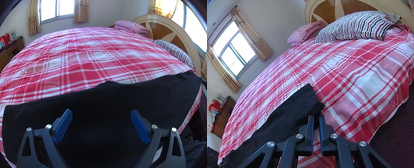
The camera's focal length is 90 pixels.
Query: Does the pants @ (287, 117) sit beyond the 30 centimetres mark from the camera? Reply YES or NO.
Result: NO
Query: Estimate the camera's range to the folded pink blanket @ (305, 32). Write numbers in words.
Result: one hundred three centimetres
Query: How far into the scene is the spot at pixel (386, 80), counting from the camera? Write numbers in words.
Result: twelve centimetres
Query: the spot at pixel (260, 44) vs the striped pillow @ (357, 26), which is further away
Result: the spot at pixel (260, 44)
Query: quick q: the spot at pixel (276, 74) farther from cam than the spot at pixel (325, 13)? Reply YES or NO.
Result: NO
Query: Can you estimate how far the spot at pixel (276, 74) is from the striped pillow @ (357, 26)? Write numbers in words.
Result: sixty-three centimetres
